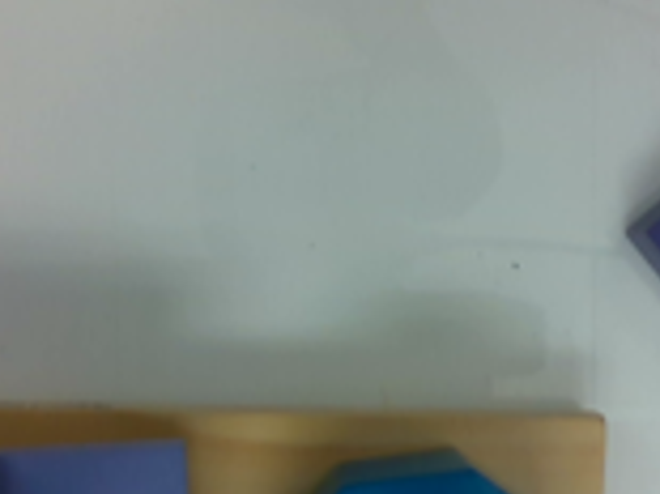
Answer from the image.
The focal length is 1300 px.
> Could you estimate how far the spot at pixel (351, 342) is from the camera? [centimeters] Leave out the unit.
33.4
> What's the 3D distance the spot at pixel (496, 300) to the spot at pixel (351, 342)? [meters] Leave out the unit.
0.039
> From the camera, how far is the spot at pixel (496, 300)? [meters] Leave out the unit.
0.336
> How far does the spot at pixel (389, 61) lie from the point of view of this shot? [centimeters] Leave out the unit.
33.4
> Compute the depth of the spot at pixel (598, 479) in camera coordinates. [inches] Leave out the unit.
12.7
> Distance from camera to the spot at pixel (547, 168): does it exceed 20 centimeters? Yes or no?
Yes
